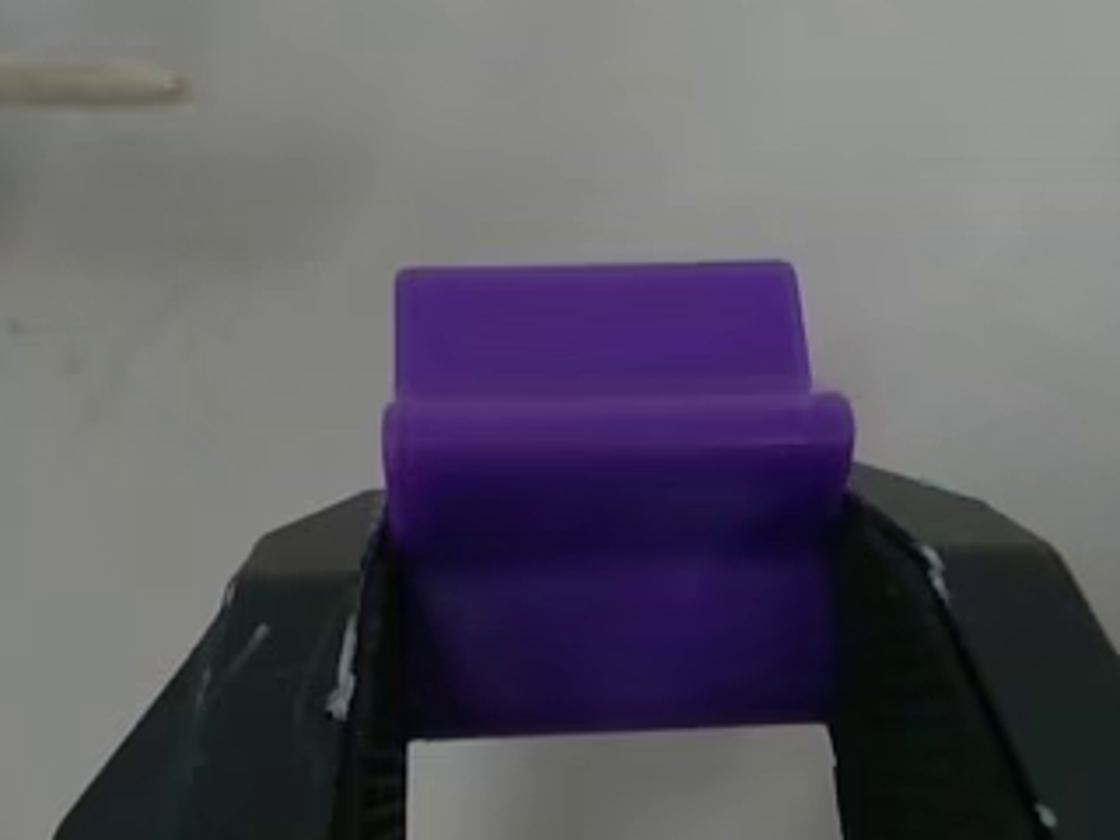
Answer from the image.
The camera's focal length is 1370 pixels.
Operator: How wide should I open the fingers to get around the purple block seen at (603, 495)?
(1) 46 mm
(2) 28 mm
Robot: (2)
